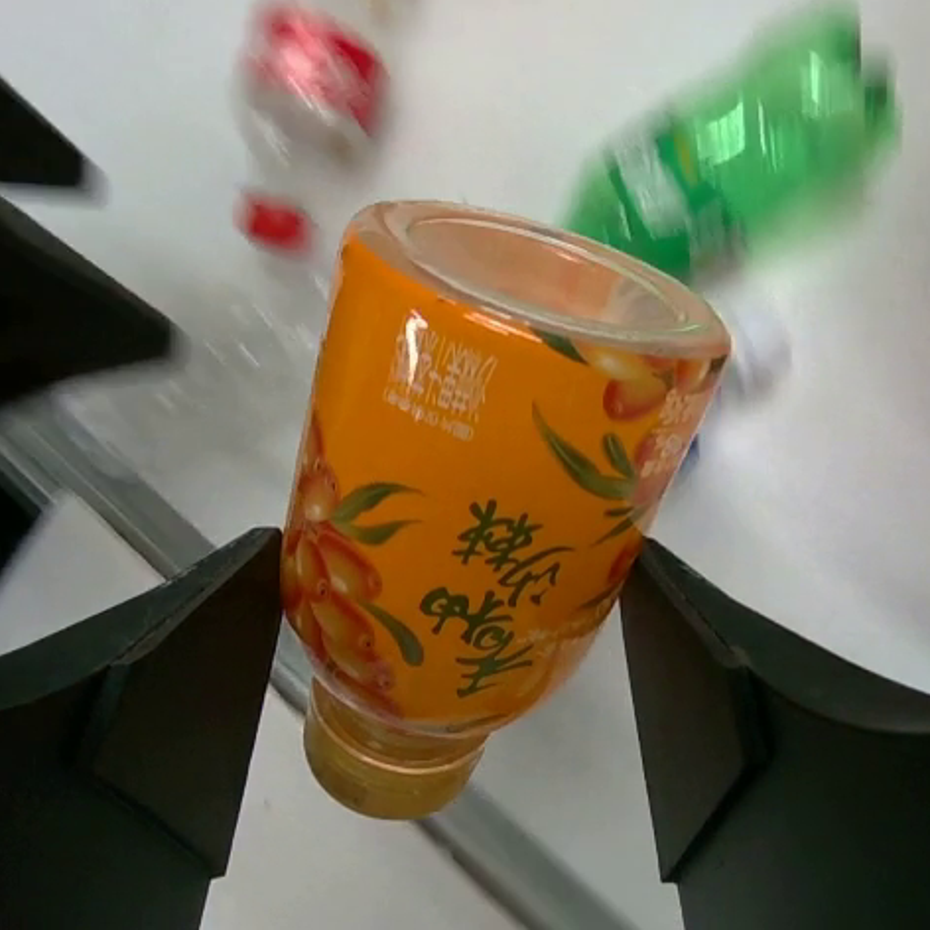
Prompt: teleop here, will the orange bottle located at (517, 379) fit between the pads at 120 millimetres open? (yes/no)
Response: Yes

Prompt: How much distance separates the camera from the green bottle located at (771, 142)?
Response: 256 millimetres

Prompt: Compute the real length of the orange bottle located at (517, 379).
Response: 112 millimetres

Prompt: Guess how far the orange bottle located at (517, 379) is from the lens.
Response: 94 millimetres

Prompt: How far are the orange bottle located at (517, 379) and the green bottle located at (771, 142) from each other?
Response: 211 millimetres

